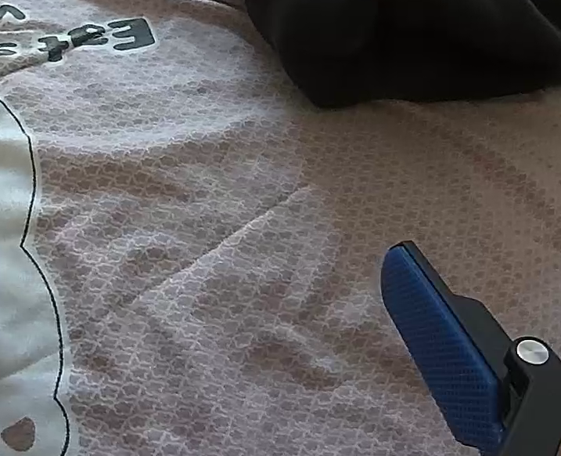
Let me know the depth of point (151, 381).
12.0 centimeters
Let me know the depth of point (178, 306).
13.2 centimeters
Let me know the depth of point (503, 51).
18.0 centimeters
